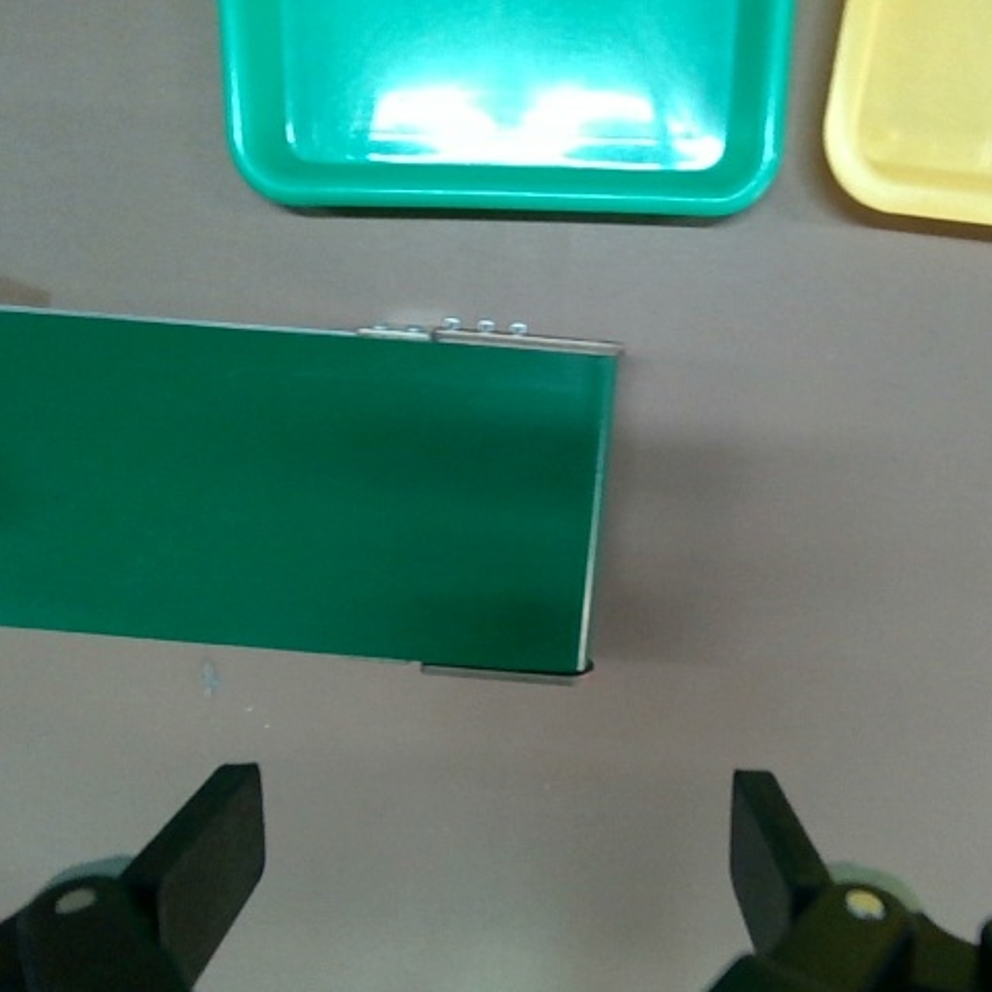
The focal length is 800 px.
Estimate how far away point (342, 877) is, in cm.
49.5
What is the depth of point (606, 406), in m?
0.349
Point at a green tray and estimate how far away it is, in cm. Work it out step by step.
Location: (379, 494)
Edges: (225, 644), (254, 329)
Span in pixels = √((254 − 225)² + (644 − 329)²) = 316 px
Physical span ≈ 14.7 cm
Depth = focal length × physical span ÷ span in pixels = 800 × 14.7 ÷ 316 = 37.2 cm
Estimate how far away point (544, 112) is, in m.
0.377
